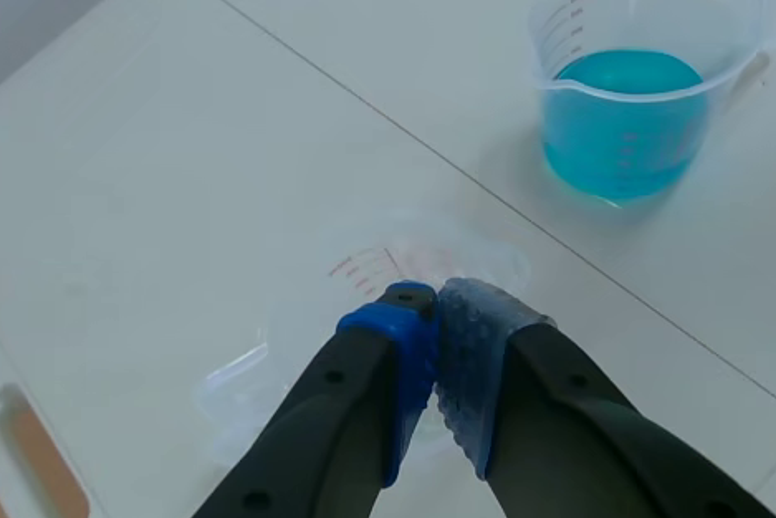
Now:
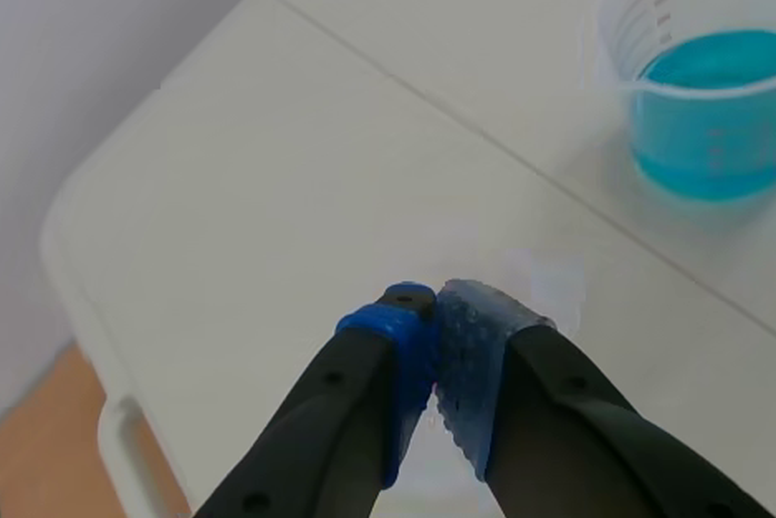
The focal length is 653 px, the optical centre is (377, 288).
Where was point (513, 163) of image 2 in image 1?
[430, 154]
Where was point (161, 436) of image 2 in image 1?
[50, 424]
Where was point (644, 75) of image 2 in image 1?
[560, 77]
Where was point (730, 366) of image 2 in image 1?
[629, 348]
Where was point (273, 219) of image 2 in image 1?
[178, 197]
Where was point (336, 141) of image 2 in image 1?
[247, 122]
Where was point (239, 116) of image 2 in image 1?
[137, 88]
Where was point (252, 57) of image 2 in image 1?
[151, 28]
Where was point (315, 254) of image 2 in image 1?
[225, 235]
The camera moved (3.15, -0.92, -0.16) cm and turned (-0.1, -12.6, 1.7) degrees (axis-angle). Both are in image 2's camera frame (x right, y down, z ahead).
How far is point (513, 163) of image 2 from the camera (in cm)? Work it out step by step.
In image 1: (430, 154)
Lens distortion: small
With the camera's turn undone = (430, 154) rotated by (0.1, 12.6, -1.7) degrees = (575, 143)
Shift in x = 575 - 513 = 62 px
Pixels from centre = 575 - 377 = 198 px
Depth = (focal length * move right - pixels from centre * move ahead) / shift = (653 * 3.15 - 198 * (-0.16)) / 62 = (2056.95 - (-31.68)) / 62 = 2088.63 / 62 = 33.7 cm
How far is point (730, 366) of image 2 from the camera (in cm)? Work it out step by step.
In image 1: (629, 348)
Lens distortion: small
With the camera's turn undone = (629, 348) rotated by (0.1, 12.6, -1.7) degrees = (814, 343)
Shift in x = 814 - 730 = 84 px
Pixels from centre = 814 - 377 = 437 px
Depth = (focal length * move right - pixels from centre * move ahead) / shift = (653 * 3.15 - 437 * (-0.16)) / 84 = (2056.95 - (-69.92)) / 84 = 2126.87 / 84 = 25.3 cm
